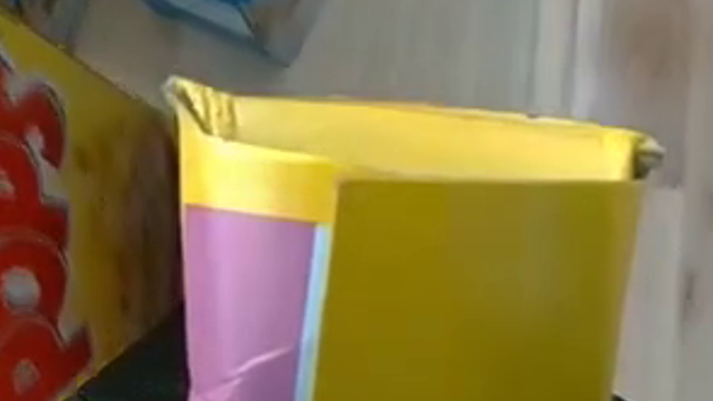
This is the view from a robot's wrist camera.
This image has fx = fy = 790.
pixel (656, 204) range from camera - 32.7 cm
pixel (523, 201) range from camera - 5.7 cm
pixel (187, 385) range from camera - 7.4 cm
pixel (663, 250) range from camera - 32.4 cm
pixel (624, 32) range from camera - 33.7 cm
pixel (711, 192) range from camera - 32.5 cm
